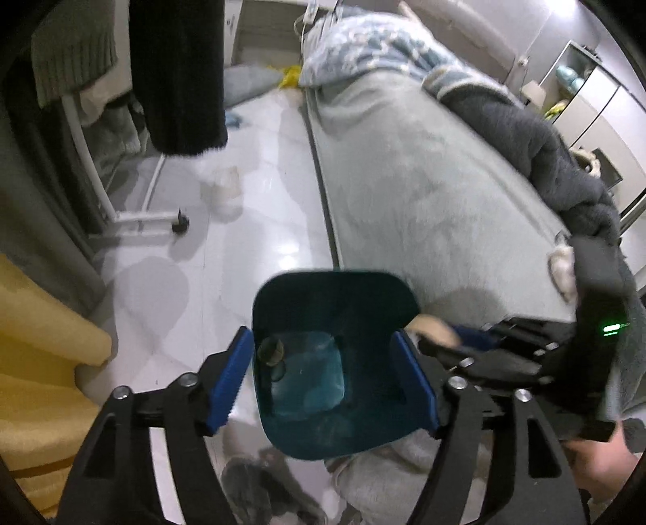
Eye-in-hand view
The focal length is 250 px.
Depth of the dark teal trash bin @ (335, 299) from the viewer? ~0.398 m
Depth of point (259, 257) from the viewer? ~0.610 m
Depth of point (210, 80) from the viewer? ~0.245 m
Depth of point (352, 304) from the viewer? ~0.418 m
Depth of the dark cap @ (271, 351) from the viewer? ~0.505 m
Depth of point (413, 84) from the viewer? ~0.414 m
